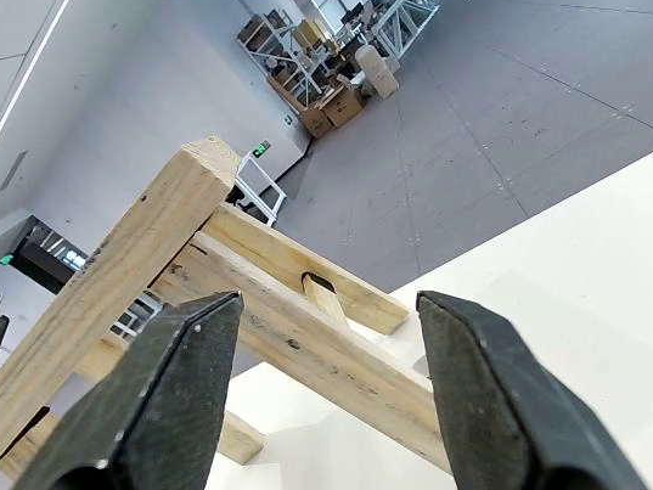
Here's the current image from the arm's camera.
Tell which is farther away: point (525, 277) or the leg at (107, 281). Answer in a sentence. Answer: That's point (525, 277).
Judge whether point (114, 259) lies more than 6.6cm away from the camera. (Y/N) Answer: Y
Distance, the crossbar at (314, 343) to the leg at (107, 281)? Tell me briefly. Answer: approx 9.9cm
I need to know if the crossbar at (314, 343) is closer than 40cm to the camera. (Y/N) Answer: Y
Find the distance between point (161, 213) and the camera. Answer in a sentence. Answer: That's 15.2cm.
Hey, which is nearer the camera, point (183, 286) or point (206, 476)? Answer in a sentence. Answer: Point (206, 476) sits closer.
